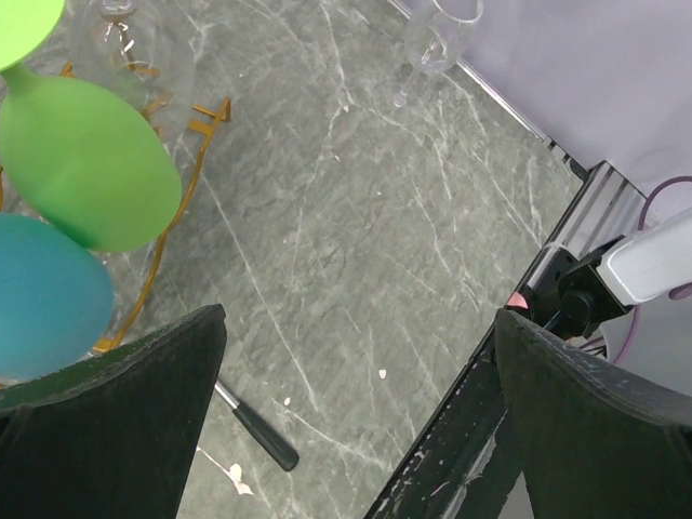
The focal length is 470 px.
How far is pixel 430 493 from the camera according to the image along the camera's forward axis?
1.588 feet

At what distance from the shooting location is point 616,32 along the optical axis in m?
0.565

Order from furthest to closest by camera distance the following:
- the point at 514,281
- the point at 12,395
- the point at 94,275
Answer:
the point at 514,281 > the point at 94,275 > the point at 12,395

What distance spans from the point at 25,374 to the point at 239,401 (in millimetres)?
232

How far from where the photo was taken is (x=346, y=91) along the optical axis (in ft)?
2.014

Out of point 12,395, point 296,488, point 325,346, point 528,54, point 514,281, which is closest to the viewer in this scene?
point 12,395

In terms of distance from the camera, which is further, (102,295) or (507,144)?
(507,144)

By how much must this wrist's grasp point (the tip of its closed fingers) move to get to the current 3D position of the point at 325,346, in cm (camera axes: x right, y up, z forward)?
(-2.5, -7.5, 35.6)

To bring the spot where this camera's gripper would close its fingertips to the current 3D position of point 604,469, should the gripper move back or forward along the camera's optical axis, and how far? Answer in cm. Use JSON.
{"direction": "back", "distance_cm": 7.6}

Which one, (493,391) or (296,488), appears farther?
(493,391)

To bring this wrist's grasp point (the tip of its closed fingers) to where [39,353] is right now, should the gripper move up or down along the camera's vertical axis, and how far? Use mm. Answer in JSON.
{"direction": "down", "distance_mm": 28}

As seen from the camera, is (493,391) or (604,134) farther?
(604,134)

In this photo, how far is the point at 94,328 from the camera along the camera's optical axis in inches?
10.89

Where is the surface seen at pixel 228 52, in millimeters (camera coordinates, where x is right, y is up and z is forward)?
(-143, 255, 585)

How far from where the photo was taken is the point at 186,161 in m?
0.528

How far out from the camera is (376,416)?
0.495 meters

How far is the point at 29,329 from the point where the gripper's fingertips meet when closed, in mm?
173

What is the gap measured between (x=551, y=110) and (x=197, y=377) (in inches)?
28.41

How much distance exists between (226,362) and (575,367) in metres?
0.425

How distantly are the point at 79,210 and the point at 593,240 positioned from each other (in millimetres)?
632

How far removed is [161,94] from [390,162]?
1.124 ft

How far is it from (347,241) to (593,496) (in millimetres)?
477

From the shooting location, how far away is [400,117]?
2.048 feet

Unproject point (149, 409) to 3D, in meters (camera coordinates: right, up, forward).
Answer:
(-0.043, -0.033, 0.104)

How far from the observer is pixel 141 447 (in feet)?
0.332

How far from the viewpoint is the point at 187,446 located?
0.125 m

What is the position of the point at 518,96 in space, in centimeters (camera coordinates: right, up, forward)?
(27.2, 25.6, 71.7)
